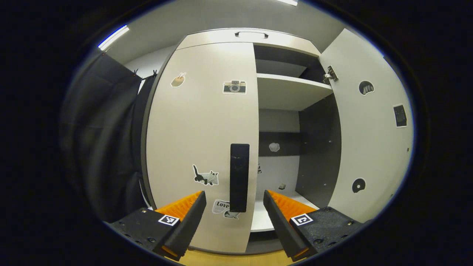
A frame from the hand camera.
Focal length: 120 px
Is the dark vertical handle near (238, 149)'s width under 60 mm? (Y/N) Y.
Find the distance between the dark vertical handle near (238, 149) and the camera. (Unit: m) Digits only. 0.179
